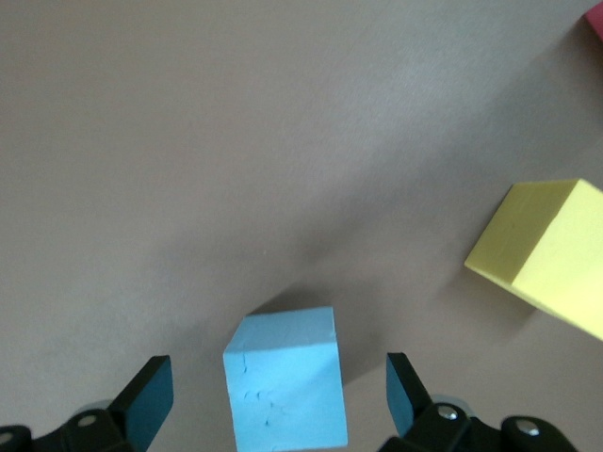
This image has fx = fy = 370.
**If a robot used the blue block near (281, 355)'s position as its estimate of where the yellow block near (539, 249) is, which way would that estimate be off in the image, right or left?**
Left

**Drag the yellow block near (539, 249) horizontally toward the nearest side edge of the frame. Which of its sides is at the front, left or right?**
Right

**Suppose the wrist-camera picture is spun 180 degrees. Of the blue block near (281, 355) or the yellow block near (539, 249), which ends up closer to the image's top?**
The blue block

